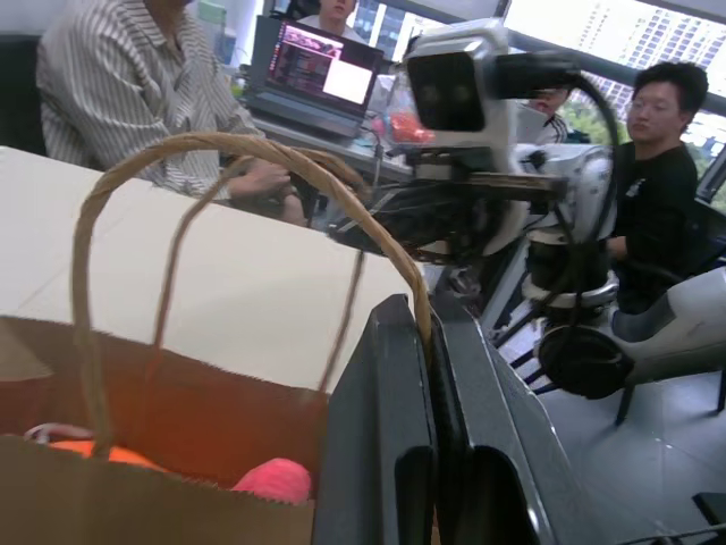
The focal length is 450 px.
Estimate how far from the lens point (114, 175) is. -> 14.5 centimeters.
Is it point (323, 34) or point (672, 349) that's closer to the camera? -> Point (672, 349).
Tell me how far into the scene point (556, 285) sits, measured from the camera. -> 35.2 centimeters.
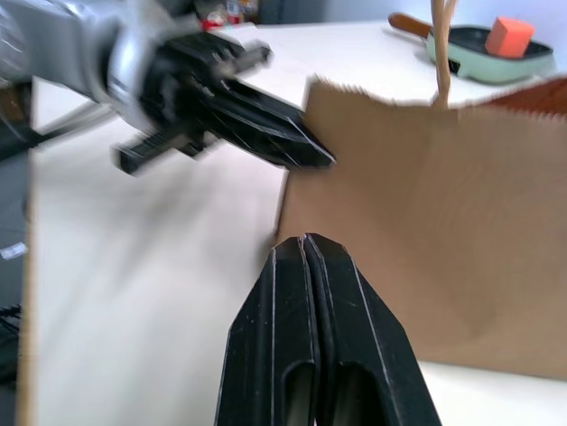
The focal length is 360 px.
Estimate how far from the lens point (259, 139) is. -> 17.2 centimeters.
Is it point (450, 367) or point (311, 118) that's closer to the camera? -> Point (311, 118).
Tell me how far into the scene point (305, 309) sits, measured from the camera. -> 6.3 centimeters.
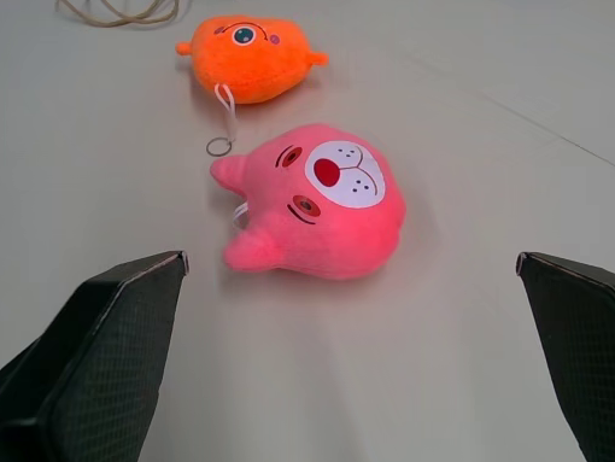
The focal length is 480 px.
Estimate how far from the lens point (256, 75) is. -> 29.9 centimeters.
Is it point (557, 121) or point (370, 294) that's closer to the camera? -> Point (370, 294).
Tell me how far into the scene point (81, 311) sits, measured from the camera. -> 7.0 centimeters.
